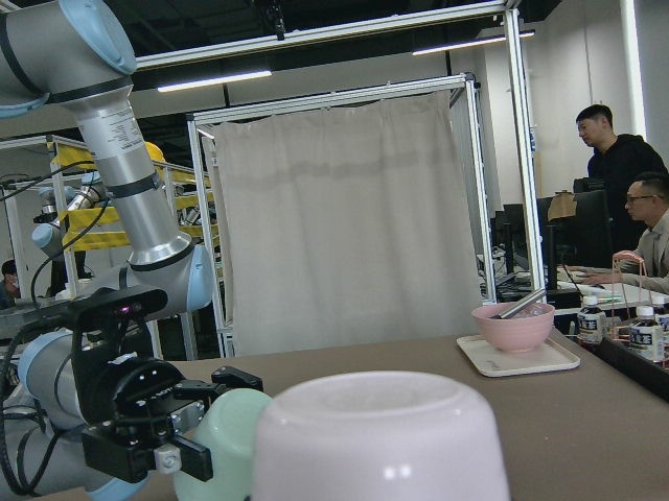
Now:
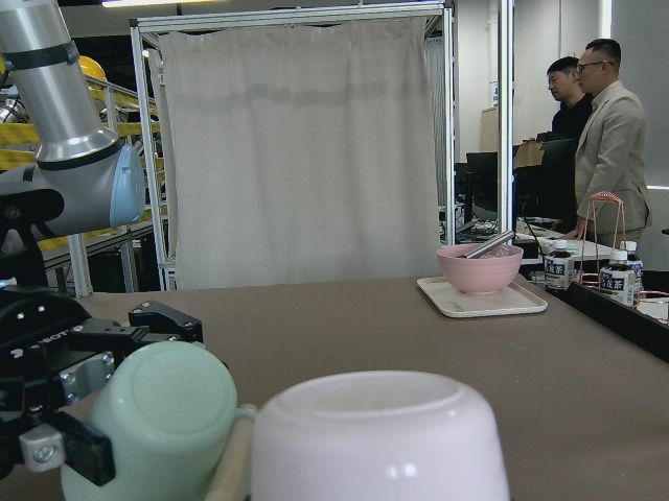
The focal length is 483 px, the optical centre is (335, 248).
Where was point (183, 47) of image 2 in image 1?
[233, 134]
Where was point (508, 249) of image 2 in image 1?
[541, 308]
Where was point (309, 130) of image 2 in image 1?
[349, 199]
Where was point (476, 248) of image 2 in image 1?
[509, 308]
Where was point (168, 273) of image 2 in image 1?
[226, 338]
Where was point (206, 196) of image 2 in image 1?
[258, 265]
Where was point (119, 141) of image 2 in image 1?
[192, 243]
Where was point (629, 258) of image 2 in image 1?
[657, 312]
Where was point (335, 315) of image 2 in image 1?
hidden
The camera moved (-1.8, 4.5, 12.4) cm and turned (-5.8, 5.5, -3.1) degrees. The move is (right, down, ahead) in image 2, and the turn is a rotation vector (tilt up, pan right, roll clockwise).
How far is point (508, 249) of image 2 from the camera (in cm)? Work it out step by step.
Match in image 1: (541, 308)
Lens distortion: small
Without the rotation = (541, 308) rotated by (5.8, -5.5, 3.1) degrees = (485, 267)
Shift in x = 485 - 508 = -23 px
Pixels from centre = 485 - 335 = 150 px
Depth = (focal length × move right - pixels from centre × move ahead) / shift = (483 × (-1.8) - 150 × 12.4) / (-23) = (-869.4 - 1860) / (-23) = -2729.4 / (-23) = 118.7 cm
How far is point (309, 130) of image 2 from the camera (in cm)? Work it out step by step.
Match in image 1: (349, 199)
Lens distortion: small
Without the rotation = (349, 199) rotated by (5.8, -5.5, 3.1) degrees = (306, 148)
Shift in y = 148 - 130 = 18 px
Pixels from centre = 148 - 248 = -100 px
Depth = (focal length × move down - pixels from centre × move ahead) / shift = (483 × 4.5 - (-100) × 12.4) / 18 = (2173.5 - (-1240)) / 18 = 3413.5 / 18 = 189.6 cm
